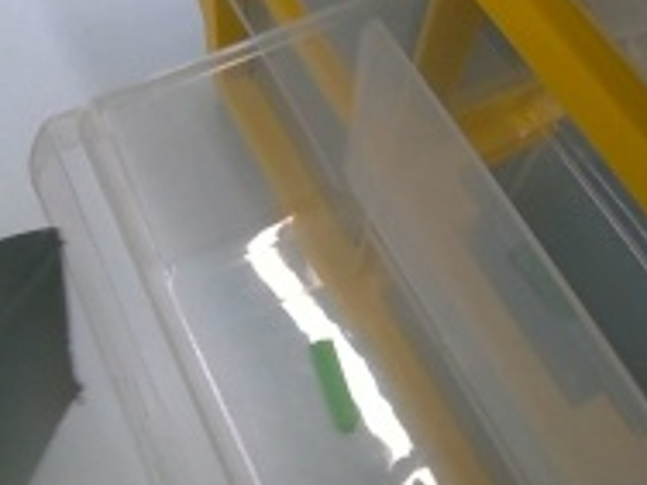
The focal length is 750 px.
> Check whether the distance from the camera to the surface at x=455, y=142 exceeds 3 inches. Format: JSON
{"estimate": true}
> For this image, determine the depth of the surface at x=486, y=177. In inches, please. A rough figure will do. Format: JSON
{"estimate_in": 6}
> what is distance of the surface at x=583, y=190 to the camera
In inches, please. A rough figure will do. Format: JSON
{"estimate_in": 10}
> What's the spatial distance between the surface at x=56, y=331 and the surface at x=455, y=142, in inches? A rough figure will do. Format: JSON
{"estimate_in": 4}
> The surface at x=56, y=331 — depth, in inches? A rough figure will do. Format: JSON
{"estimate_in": 3}
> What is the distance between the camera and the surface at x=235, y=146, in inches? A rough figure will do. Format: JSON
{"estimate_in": 7}
